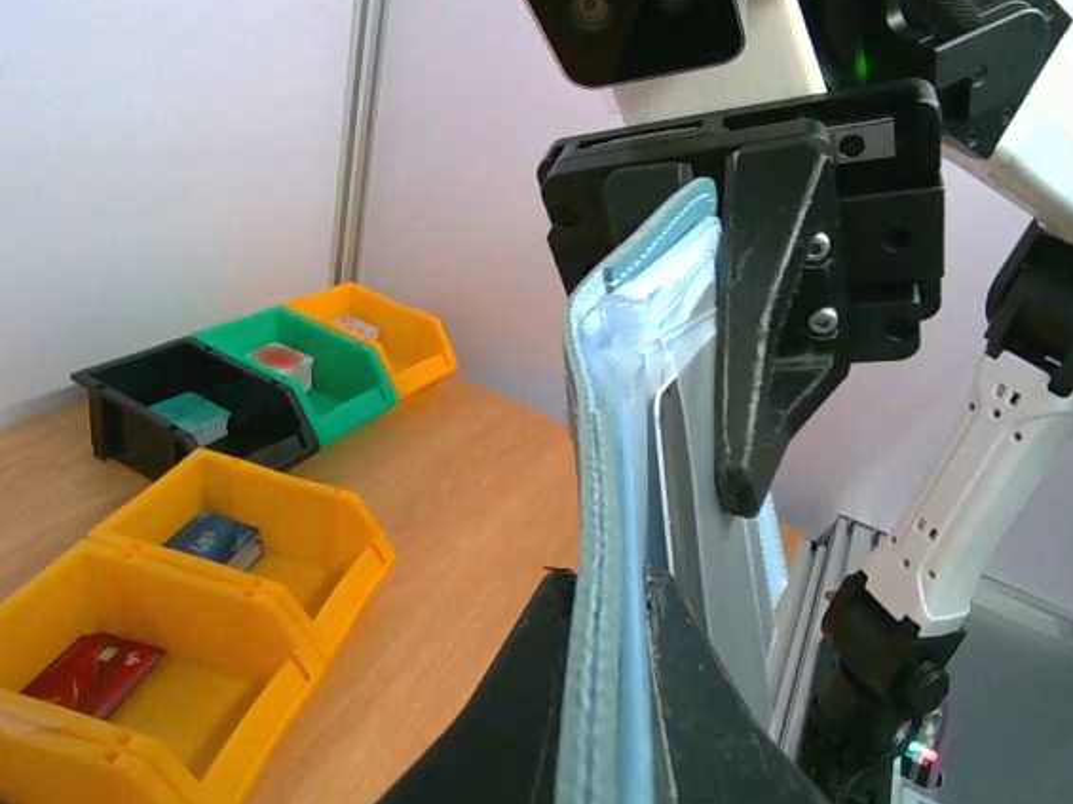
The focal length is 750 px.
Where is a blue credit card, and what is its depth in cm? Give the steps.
Pixel: (217, 538)
Edge pixels: (182, 527), (248, 547)
Span in the image = √((248 - 182)² + (547 - 527)²) = 69 px
Real span ≈ 5.3 cm
Distance = focal length × real span / span in the image = 750 × 5.3 / 69 = 57.6 cm
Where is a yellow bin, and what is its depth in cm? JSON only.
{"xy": [414, 352], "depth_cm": 93.1}
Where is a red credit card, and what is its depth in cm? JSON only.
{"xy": [95, 675], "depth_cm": 47.7}
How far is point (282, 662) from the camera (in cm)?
49.5
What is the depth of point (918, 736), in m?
0.587
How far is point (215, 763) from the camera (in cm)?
41.5
